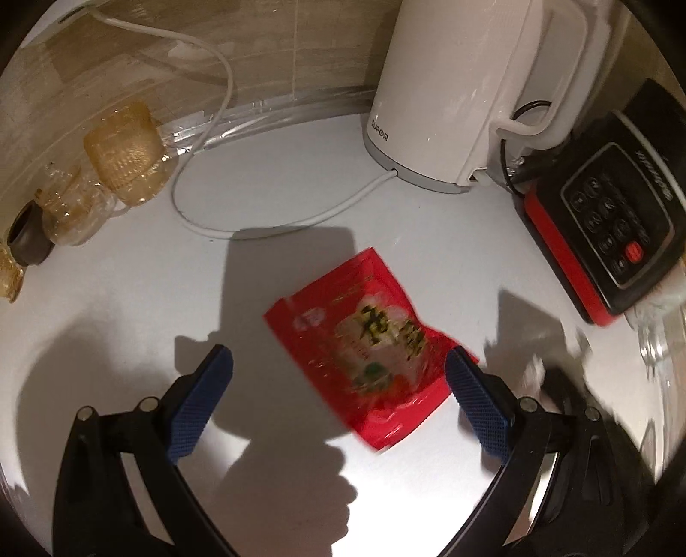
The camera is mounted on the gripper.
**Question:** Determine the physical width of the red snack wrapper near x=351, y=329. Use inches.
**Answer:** I'd put it at 3.2 in.

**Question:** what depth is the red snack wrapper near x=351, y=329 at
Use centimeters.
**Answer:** Its depth is about 16.1 cm.

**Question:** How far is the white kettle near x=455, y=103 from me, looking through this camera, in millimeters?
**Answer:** Approximately 166 mm.

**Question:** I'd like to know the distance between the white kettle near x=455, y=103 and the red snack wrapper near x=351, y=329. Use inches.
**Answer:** They're about 7.7 in apart.

